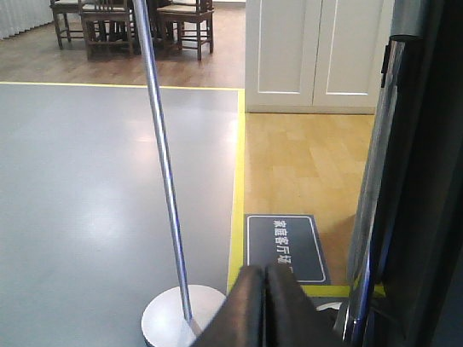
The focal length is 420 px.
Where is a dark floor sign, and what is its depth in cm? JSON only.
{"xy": [283, 239], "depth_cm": 169.1}
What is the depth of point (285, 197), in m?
1.999
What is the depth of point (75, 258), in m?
1.580
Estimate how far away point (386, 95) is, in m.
0.879
